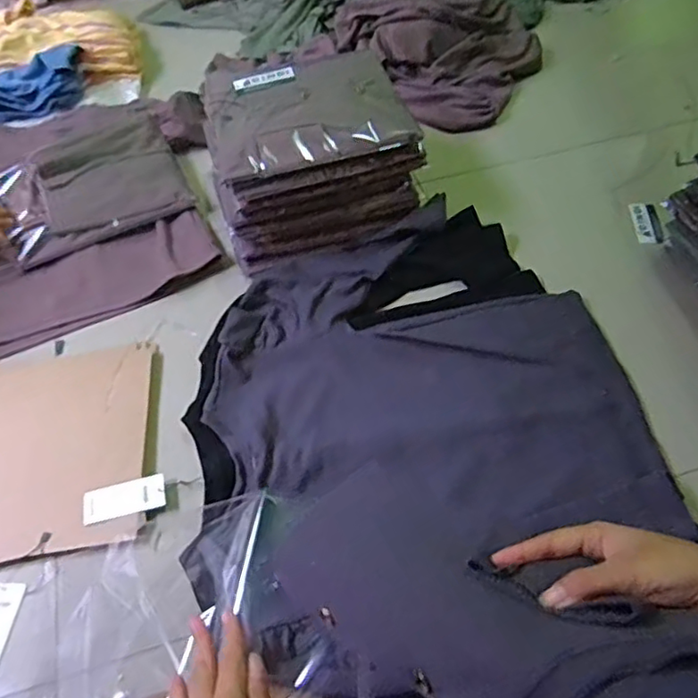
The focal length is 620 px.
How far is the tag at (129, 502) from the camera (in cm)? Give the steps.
Endpoints: (82, 510), (165, 489)
Actual size ≈ 9.6 cm
Size in pixels = sqrt((165 - 82)^2 + (510 - 489)^2) = 86 px
Distance from the camera = focal length * actual size / size in pixels = 620 * 9.6 / 86 = 69.2 cm
